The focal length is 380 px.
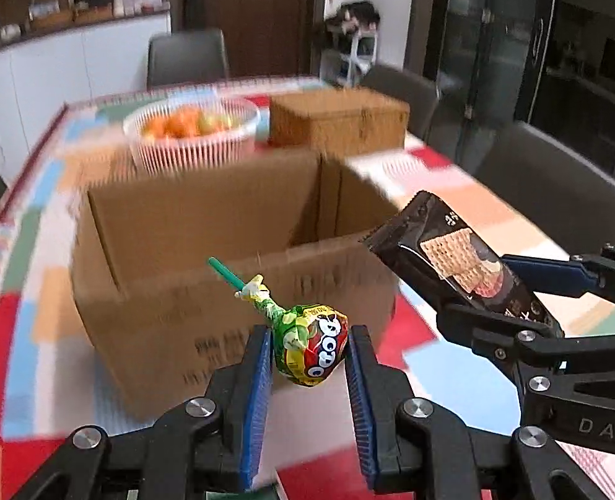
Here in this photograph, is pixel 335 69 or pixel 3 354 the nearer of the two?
pixel 3 354

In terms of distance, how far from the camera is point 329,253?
0.785 feet

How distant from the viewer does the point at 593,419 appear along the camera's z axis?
8.3cm

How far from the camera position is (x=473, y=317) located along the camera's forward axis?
0.154m

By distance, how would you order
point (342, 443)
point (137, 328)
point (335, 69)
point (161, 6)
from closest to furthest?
point (137, 328), point (342, 443), point (161, 6), point (335, 69)

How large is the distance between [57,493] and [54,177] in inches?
28.82

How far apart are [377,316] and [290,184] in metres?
0.154

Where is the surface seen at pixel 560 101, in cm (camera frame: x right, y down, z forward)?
(222.6, -128.4, 261.9)

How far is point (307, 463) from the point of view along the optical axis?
10.65 inches

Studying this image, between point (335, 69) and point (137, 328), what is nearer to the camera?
point (137, 328)

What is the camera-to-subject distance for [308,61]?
7.783ft

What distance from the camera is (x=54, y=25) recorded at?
1419mm

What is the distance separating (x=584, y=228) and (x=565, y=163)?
0.139m

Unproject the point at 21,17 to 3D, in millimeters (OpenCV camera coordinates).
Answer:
(-1643, -1313, 1403)

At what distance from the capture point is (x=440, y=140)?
6.623ft

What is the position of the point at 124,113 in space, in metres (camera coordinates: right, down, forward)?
(-0.506, -0.373, 0.916)

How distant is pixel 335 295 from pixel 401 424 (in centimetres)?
19.2

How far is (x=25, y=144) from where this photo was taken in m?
1.568

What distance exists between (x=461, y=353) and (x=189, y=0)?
2.464 m

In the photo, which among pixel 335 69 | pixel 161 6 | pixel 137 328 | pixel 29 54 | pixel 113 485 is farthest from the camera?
pixel 335 69

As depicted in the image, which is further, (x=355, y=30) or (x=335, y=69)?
(x=335, y=69)

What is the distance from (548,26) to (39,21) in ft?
7.966

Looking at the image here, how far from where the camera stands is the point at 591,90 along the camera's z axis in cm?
235.9
